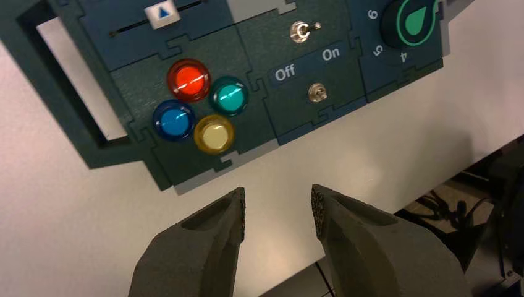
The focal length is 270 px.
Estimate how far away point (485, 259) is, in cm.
39.5
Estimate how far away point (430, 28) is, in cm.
24.0
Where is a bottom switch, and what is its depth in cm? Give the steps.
Position in the image: (317, 93)
Edges: (314, 83), (319, 102)
Span in the image = √((319 - 314)² + (102 - 83)²) = 20 px
Physical span ≈ 1.8 cm
Distance from the camera = focal length × physical span / span in the image = 270 × 1.8 / 20 = 24.3 cm
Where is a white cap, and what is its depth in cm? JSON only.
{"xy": [163, 12], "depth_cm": 17.7}
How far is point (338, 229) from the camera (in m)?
0.108
